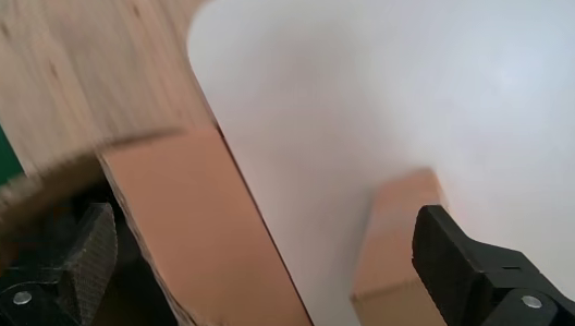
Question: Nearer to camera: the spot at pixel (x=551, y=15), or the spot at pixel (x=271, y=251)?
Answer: the spot at pixel (x=551, y=15)

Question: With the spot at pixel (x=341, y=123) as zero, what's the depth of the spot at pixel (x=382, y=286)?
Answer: -0.208 m

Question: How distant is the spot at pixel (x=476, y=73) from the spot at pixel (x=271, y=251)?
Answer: 0.242 m

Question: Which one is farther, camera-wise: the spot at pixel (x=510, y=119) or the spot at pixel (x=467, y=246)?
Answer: the spot at pixel (x=510, y=119)

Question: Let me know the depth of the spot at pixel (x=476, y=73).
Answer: 0.405 m

